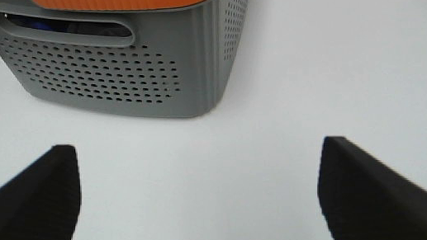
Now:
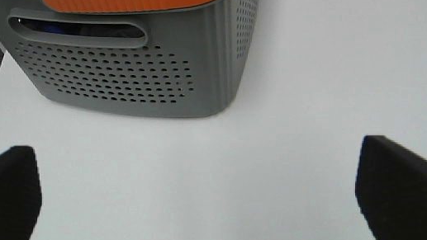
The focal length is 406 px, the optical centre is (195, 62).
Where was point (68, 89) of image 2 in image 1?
[54, 86]
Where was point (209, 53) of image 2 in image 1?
[196, 54]
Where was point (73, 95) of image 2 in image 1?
[59, 92]
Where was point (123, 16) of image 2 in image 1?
[111, 14]
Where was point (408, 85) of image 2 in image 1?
[392, 91]
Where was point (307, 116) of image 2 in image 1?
[292, 119]
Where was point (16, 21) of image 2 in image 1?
[3, 17]
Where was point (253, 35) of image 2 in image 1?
[241, 38]
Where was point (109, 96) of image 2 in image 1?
[95, 95]
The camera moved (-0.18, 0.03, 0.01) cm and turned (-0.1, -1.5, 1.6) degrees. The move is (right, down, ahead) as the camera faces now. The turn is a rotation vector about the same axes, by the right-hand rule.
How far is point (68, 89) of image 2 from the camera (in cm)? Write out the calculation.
Match in image 1: (54, 86)
Lens distortion: small
With the camera's turn undone = (54, 86) rotated by (0.1, 1.5, -1.6) degrees = (67, 89)
Shift in x = 67 − 68 = -1 px, too small to triangulate
Depth by eye ≈ 41.9 cm
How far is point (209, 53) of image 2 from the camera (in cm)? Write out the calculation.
Match in image 1: (196, 54)
Lens distortion: small
With the camera's turn undone = (196, 54) rotated by (0.1, 1.5, -1.6) degrees = (206, 53)
Shift in x = 206 − 209 = -3 px, too small to triangulate
Depth by eye ≈ 34.1 cm
